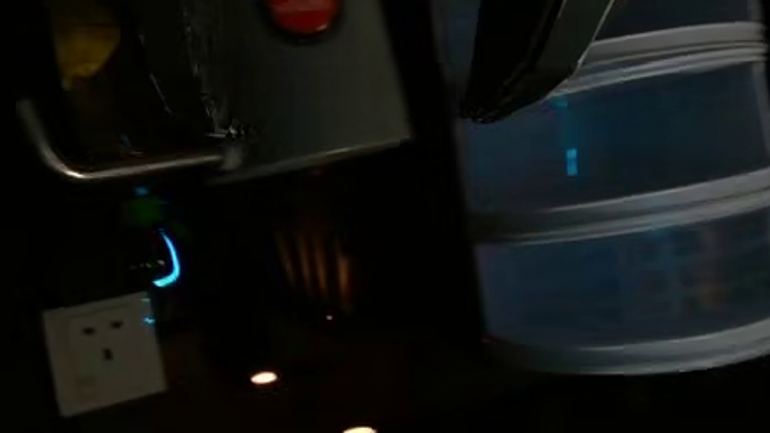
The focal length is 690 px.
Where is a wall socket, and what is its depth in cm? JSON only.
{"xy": [103, 350], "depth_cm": 52.9}
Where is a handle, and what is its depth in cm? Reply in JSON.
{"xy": [224, 158], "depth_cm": 37.5}
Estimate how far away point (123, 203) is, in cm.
48.1
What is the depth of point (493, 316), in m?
0.520
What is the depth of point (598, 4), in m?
0.075
